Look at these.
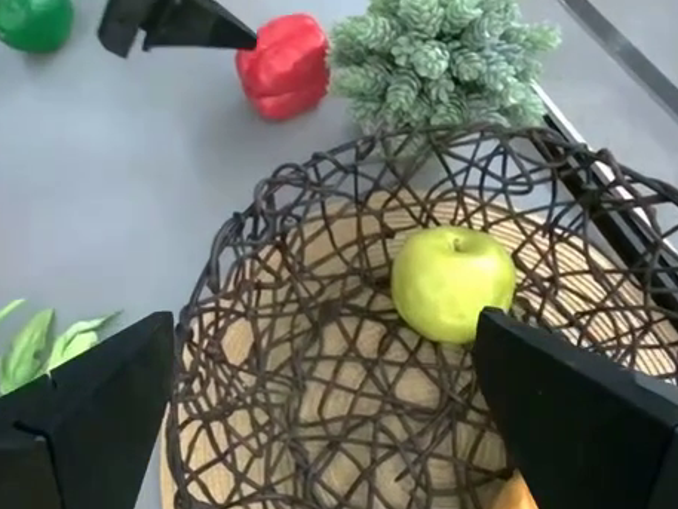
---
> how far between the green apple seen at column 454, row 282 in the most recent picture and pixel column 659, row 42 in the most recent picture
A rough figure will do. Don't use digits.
one hundred seventy-five centimetres
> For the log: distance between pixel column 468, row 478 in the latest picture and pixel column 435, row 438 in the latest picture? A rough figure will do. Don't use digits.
three centimetres
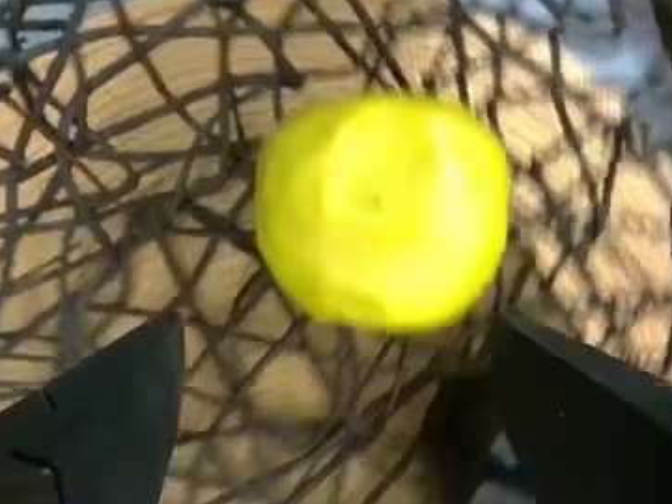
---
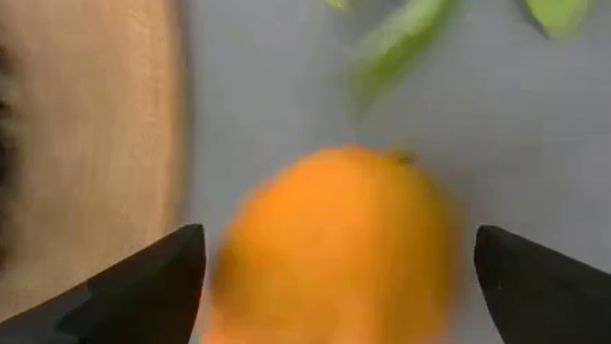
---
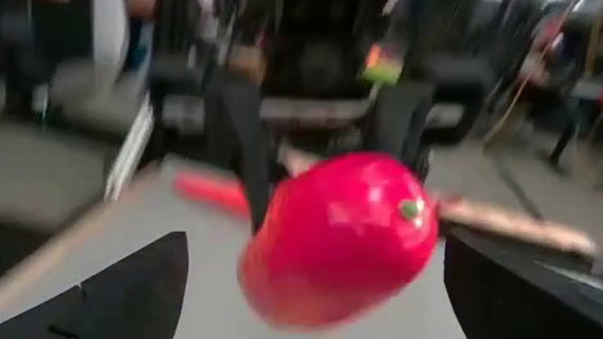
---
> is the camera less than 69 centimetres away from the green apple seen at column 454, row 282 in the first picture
yes
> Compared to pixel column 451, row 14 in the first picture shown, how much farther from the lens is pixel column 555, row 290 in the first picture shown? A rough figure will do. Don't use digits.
five centimetres
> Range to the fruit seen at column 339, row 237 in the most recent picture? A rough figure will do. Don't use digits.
thirteen centimetres
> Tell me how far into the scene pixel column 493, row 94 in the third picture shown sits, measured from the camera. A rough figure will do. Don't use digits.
twelve centimetres
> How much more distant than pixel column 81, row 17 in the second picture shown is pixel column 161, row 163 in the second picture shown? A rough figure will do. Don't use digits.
five centimetres
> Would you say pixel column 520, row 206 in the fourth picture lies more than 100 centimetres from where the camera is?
yes
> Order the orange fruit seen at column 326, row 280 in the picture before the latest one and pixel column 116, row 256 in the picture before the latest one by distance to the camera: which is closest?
the orange fruit seen at column 326, row 280 in the picture before the latest one
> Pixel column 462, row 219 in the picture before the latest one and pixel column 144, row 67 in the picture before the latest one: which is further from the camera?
pixel column 144, row 67 in the picture before the latest one
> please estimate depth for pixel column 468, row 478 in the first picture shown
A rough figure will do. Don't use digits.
thirty-one centimetres
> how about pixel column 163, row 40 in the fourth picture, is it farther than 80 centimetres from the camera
no
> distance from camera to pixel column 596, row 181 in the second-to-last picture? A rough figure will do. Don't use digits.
twelve centimetres
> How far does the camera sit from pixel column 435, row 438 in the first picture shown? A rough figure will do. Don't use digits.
thirty-two centimetres
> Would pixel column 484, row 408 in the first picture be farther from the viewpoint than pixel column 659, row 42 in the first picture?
no
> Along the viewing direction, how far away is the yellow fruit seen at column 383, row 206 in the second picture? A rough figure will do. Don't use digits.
fifteen centimetres
